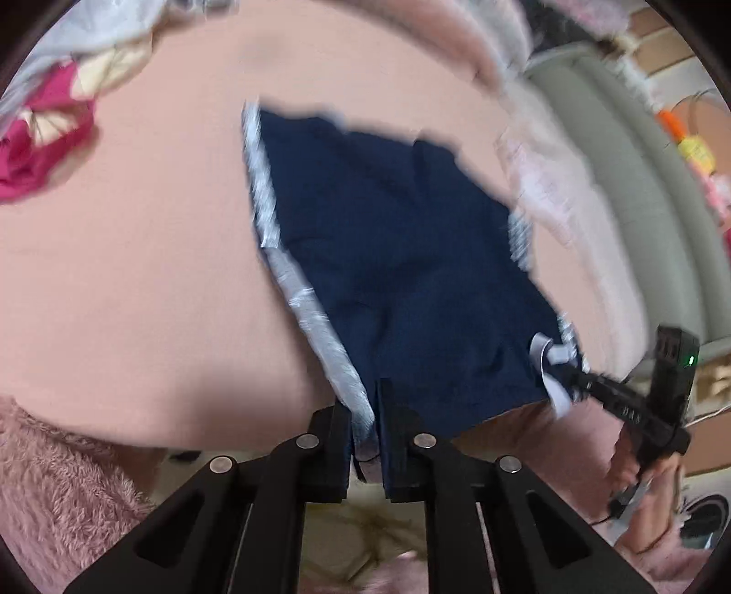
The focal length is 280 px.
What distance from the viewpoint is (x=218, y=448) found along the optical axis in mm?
113

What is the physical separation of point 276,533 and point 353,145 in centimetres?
22.1

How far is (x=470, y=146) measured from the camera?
1.000 feet

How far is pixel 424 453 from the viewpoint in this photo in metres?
0.07

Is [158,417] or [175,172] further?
[175,172]

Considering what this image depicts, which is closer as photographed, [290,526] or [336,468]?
[290,526]

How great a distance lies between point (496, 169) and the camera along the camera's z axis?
0.33m

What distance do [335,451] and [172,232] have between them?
0.442ft

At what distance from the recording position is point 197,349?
0.392 feet

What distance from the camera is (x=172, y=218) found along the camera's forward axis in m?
0.12

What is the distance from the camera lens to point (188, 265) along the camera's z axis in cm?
12.5

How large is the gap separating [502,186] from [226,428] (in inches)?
15.63

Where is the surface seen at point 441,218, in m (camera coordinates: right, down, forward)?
(0.063, -0.074, 0.206)

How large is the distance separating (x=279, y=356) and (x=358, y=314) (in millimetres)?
46

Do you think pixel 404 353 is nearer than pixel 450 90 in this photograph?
Yes

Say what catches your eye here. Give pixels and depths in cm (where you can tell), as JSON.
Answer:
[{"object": "fuzzy pink blanket", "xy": [60, 494]}, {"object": "pink bed sheet", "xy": [137, 274], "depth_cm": 11.0}, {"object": "grey headboard", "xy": [640, 183]}]

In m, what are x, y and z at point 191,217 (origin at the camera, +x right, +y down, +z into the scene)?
(-0.094, -0.053, 0.129)

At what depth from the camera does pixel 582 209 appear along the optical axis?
49.1 centimetres
